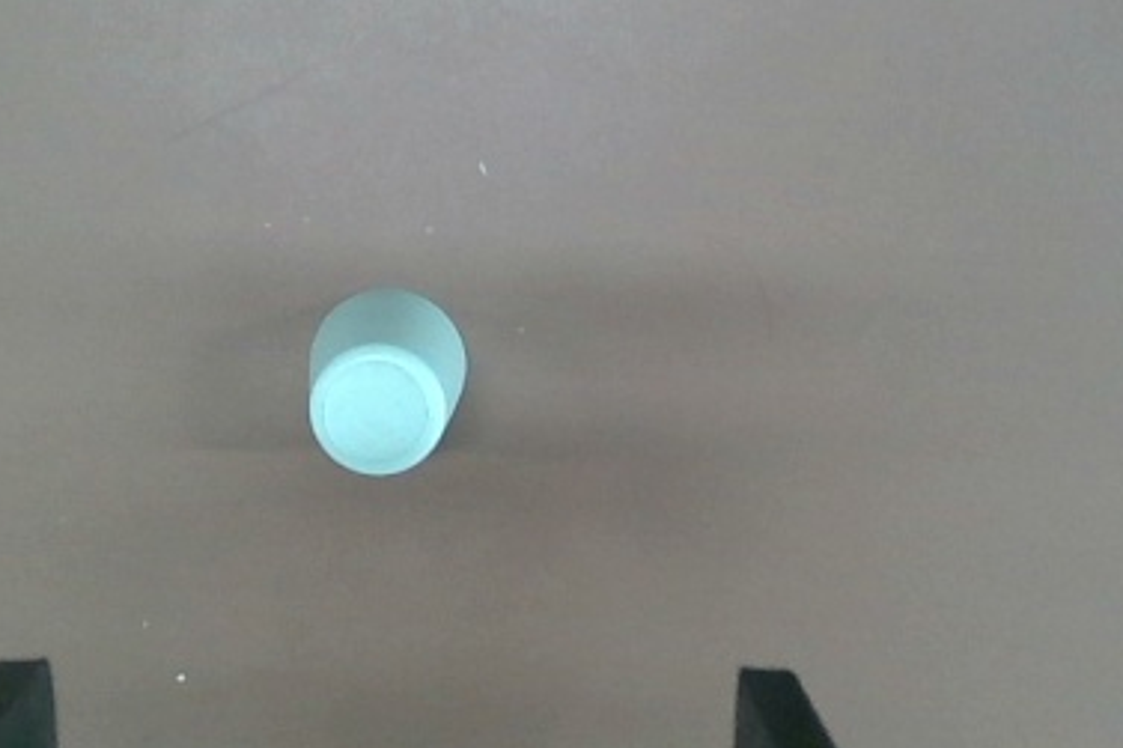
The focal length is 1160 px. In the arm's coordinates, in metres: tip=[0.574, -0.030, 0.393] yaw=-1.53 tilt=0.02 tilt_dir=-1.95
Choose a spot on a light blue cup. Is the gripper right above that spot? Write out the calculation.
Light blue cup: pixel (388, 353)
Going straight down, the gripper lands at: (436, 297)
Error right in the picture ~ -0.019 m
Error up in the picture ~ -0.010 m
Picture right, in the arm's axes = (cos(yaw), sin(yaw)) = (cos(-1.53), sin(-1.53)) = (0.041, -0.999)
Picture up, in the arm's axes = (-sin(yaw), cos(yaw)) = (0.999, 0.041)
Move = error right * picture right + error up * picture up = -0.019 * (0.041, -0.999) + (-0.010) * (0.999, 0.041) = (-0.011, 0.019) m
Goal = tip + move = (0.574, -0.030) + (-0.011, 0.019) = (0.563, -0.011) m
Distance to move = sqrt((-0.011)**2 + 0.019**2) = 0.022 m
Lined up (within 0.02 m)? 0.022 >= 0.02, so no
